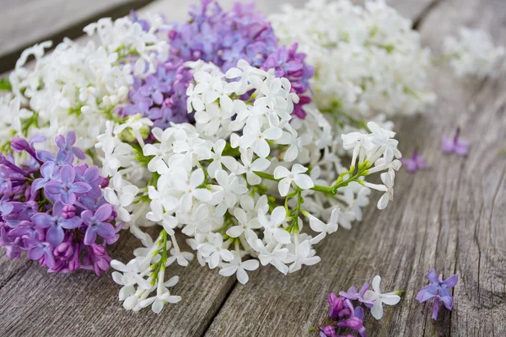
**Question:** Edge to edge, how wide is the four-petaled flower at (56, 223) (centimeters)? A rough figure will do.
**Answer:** approx. 2 cm

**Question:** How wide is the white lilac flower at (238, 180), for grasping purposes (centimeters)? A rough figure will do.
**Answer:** approx. 11 cm

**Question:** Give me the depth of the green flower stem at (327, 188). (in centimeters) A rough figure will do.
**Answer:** approx. 29 cm

